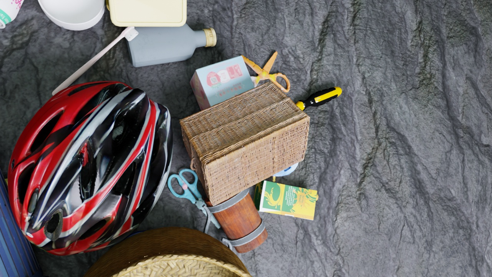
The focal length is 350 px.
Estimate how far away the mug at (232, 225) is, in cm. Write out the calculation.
Opposite edges: (228, 199), (252, 250)
True span across the view ≈ 10.1 cm
Apparent span = √((252 − 228)² + (250 − 199)²) = 56 px
Distance from the camera = focal length × true span ÷ apparent span = 350 × 10.1 ÷ 56 = 63.1 cm
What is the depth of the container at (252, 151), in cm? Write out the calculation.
Opposite edges: (190, 168), (303, 111)
True span across the view ≈ 21.3 cm
Apparent span = √((303 − 190)² + (168 − 111)²) = 127 px
Distance from the camera = focal length × true span ÷ apparent span = 350 × 21.3 ÷ 127 = 58.7 cm
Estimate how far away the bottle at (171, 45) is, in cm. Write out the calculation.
Opposite edges: (128, 48), (216, 36)
True span across the view ≈ 16.5 cm
Apparent span = √((216 − 128)² + (48 − 36)²) = 89 px
Distance from the camera = focal length × true span ÷ apparent span = 350 × 16.5 ÷ 89 = 64.9 cm
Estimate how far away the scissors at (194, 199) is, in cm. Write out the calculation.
Opposite edges: (190, 169), (217, 228)
True span across the view ≈ 12.2 cm
Apparent span = √((217 − 190)² + (228 − 169)²) = 65 px
Distance from the camera = focal length × true span ÷ apparent span = 350 × 12.2 ÷ 65 = 65.7 cm
